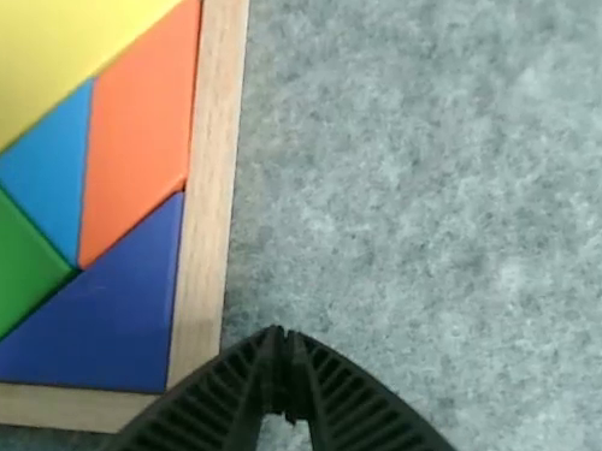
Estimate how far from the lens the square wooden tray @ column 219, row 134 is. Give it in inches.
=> 5.4 inches
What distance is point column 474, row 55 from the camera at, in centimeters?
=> 14.1 centimeters
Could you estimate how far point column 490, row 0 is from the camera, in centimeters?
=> 14.4 centimeters
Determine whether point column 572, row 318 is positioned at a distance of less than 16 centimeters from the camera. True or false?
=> true
